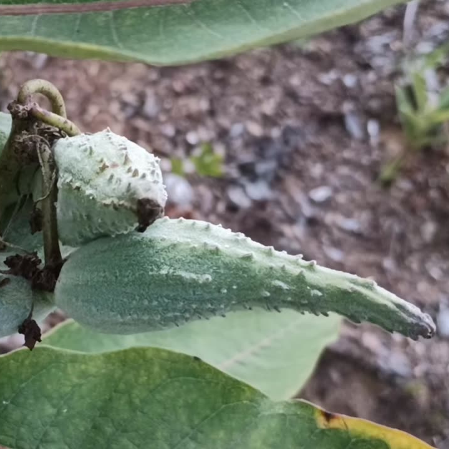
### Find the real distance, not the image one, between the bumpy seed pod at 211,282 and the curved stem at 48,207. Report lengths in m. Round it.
approximately 0.04 meters

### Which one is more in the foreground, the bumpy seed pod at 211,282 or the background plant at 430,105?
the bumpy seed pod

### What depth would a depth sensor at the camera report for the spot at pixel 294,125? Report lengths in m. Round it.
approximately 0.85 meters

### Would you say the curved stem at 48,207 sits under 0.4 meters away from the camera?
yep

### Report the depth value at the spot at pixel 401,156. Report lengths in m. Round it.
approximately 0.84 meters

